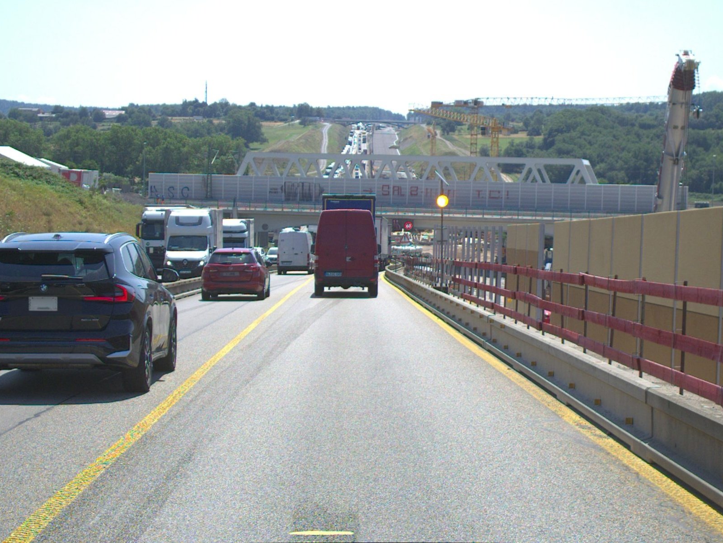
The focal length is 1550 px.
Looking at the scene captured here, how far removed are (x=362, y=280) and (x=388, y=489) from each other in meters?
36.3

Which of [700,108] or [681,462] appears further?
[700,108]

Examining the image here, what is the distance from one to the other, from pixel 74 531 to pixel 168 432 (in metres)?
4.39

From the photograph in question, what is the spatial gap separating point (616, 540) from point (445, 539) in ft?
2.95

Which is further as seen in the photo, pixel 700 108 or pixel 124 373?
pixel 700 108

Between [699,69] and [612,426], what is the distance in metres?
55.4

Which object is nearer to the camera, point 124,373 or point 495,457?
point 495,457

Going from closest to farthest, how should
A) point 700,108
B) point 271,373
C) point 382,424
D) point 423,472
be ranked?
1. point 423,472
2. point 382,424
3. point 271,373
4. point 700,108

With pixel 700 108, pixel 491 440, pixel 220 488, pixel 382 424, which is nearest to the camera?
pixel 220 488

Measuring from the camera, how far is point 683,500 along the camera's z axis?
31.0 feet

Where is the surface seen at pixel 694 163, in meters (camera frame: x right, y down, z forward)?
(14.68, -4.71, 68.19)

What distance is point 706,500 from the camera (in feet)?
30.9

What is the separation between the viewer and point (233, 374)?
18.1 m

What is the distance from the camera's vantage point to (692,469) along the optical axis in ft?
32.4

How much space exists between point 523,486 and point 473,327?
17507 mm

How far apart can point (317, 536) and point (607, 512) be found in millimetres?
1841

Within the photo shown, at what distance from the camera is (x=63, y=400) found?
15.0 meters

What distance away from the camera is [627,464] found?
1105 centimetres

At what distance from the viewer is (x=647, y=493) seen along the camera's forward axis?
972cm

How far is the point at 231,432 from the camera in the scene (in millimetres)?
12603

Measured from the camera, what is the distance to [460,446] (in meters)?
11.9

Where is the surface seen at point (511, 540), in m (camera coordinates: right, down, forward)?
(0.78, 1.39, 8.09)

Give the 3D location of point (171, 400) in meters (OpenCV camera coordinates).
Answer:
(-1.85, 1.24, 15.11)
